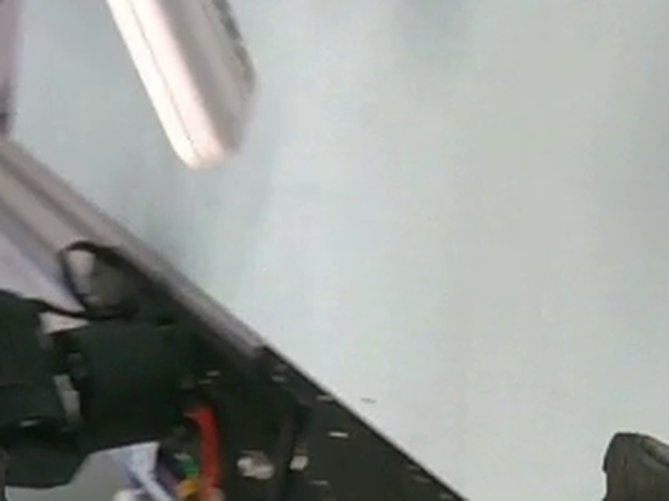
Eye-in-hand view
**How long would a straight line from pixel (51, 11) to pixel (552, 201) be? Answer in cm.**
approx. 40.1cm

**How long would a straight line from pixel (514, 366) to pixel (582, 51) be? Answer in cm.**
approx. 11.0cm

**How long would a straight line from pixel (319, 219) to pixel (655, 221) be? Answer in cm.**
approx. 16.7cm

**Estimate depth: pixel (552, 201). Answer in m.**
approx. 0.365m

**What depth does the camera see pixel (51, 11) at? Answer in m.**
approx. 0.657m

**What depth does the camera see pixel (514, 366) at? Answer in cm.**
approx. 38.1cm

